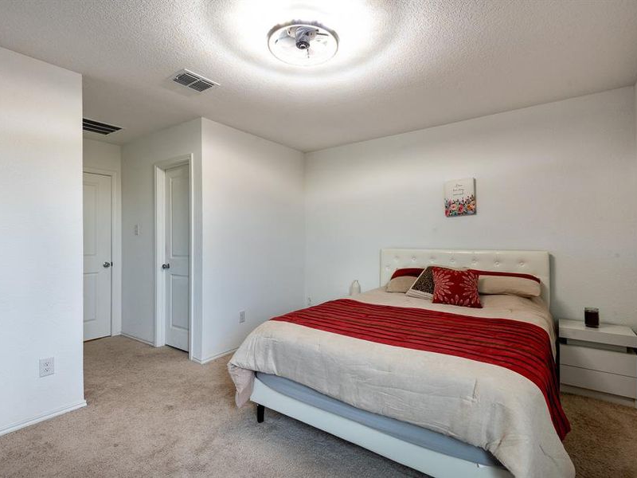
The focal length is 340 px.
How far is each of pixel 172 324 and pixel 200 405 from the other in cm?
154

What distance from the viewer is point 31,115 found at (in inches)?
86.5

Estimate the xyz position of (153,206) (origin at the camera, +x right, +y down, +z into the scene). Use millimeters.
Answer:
(-1866, -364, 3779)

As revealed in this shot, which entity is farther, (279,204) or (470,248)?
(279,204)

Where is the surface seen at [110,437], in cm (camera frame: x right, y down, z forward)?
(-127, 121, 203)

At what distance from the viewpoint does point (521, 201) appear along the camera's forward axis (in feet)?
10.3

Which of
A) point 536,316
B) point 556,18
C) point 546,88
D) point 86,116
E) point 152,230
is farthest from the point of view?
point 152,230

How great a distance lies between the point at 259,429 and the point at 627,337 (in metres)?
2.63

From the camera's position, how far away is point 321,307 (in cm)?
258

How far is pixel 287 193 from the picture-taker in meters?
4.38

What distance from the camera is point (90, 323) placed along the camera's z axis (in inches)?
155

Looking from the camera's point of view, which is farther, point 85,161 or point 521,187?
point 85,161

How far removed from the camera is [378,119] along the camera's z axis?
134 inches

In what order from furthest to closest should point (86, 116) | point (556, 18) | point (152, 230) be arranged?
point (152, 230), point (86, 116), point (556, 18)

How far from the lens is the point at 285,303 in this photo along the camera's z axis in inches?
169

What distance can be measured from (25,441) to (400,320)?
2391mm

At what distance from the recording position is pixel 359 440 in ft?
5.61

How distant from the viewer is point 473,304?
104 inches

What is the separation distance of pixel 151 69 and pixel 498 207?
3.18m

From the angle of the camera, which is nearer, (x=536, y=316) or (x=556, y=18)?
(x=556, y=18)

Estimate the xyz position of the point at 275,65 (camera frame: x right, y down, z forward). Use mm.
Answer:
(-296, -1203, 2332)

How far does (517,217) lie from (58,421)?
3957 mm

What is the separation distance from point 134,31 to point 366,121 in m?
2.17
